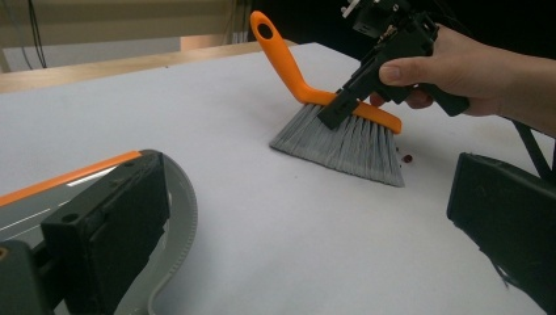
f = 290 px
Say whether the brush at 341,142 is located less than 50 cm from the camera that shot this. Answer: Yes.
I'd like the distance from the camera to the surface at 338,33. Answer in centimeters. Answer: 107.8 cm.
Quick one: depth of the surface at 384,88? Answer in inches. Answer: 10.9 in.
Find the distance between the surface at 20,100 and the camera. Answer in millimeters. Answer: 300 mm.
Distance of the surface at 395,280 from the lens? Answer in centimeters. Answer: 20.7 cm.
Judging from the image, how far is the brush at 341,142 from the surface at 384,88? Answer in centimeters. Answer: 6.9 cm.
